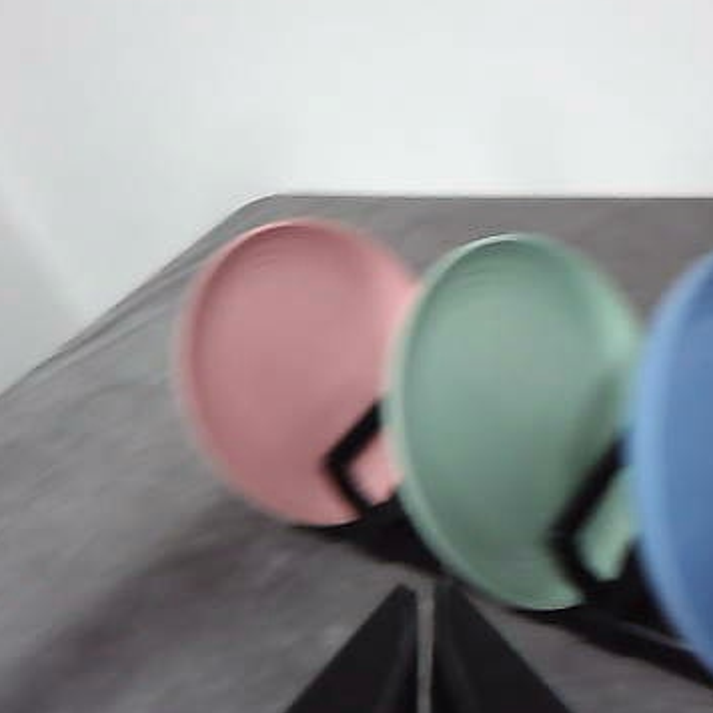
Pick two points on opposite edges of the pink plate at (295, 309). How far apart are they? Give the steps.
True size: about 18.9 cm
Edge pixels: (246, 496), (318, 221)
Size in pixels = sqrt((318 - 246)^2 + (496 - 221)^2) = 284 px
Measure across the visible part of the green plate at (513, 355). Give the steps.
True size: about 18.9 cm
Edge pixels: (460, 575), (547, 239)
Size in pixels = sqrt((547 - 460)^2 + (575 - 239)^2) = 347 px
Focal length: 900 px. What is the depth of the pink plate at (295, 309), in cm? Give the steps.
Distance = focal length * true size / size in pixels = 900 * 18.9 / 284 = 59.9 cm
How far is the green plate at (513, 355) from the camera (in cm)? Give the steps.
Distance = focal length * true size / size in pixels = 900 * 18.9 / 347 = 49.0 cm
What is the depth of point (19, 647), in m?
0.63
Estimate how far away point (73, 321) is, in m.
1.74
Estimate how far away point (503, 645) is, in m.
0.10
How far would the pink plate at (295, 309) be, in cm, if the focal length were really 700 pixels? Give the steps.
Distance = focal length * true size / size in pixels = 700 * 18.9 / 284 = 46.6 cm
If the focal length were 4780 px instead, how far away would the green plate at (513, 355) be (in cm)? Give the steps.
Distance = focal length * true size / size in pixels = 4780 * 18.9 / 347 = 260.4 cm
